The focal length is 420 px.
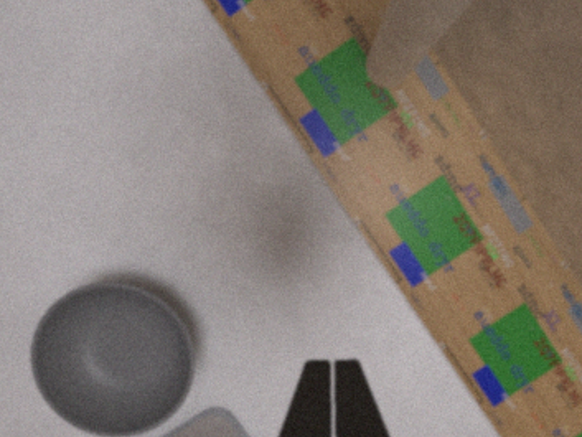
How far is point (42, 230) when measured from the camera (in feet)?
0.984

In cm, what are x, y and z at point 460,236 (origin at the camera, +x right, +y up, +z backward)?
(37.0, -4.0, -89.0)

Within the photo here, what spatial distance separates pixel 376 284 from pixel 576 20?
41.2 centimetres

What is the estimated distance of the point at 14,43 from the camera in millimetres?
289

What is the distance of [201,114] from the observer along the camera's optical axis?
284mm

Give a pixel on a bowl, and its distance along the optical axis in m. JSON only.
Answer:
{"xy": [112, 360], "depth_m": 0.301}

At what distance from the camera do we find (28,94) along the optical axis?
0.291 meters

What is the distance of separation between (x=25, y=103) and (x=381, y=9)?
0.755 m

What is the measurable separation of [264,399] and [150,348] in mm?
86

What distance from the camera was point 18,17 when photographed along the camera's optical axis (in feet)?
0.940

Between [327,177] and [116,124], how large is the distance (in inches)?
25.19

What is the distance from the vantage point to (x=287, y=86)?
88.6cm

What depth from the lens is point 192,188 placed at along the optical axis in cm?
29.0

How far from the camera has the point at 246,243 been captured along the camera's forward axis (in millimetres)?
291

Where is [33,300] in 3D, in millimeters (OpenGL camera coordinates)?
(-174, -56, -305)
